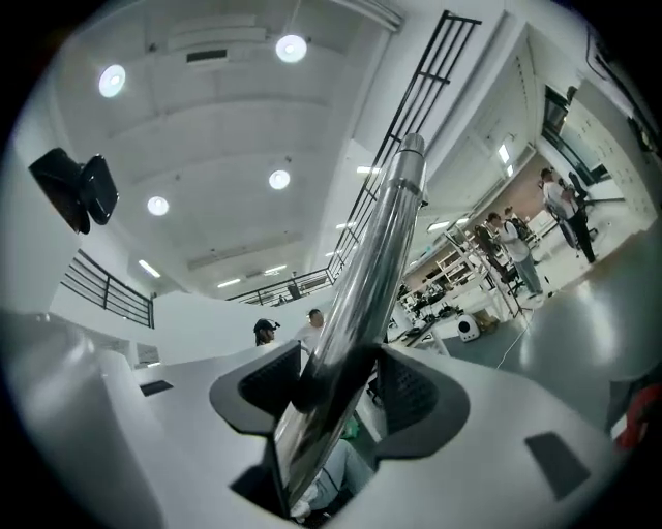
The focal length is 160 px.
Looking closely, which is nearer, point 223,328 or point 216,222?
point 223,328

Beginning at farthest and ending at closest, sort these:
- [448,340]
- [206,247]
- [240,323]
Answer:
[206,247] → [240,323] → [448,340]

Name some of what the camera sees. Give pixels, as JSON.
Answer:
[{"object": "long chrome vacuum tube", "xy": [367, 280]}]

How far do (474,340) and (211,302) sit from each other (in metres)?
5.673

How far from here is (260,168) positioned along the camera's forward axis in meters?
3.730

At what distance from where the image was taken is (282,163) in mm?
3896

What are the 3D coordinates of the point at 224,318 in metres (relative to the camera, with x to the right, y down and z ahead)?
(-2.787, 1.270, 3.332)

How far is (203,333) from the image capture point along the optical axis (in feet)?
9.723

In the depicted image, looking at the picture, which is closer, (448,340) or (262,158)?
(448,340)

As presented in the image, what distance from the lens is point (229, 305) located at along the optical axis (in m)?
3.539

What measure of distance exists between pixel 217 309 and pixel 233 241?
2.987 meters

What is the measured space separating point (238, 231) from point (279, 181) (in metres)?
2.708

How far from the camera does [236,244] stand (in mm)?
5493

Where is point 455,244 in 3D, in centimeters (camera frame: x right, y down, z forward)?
(188.7, -37.8, 210.4)

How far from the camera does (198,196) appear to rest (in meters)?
3.358

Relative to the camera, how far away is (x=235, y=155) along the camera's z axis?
3097mm

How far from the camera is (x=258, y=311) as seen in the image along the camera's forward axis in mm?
3734

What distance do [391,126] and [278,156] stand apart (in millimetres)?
3020
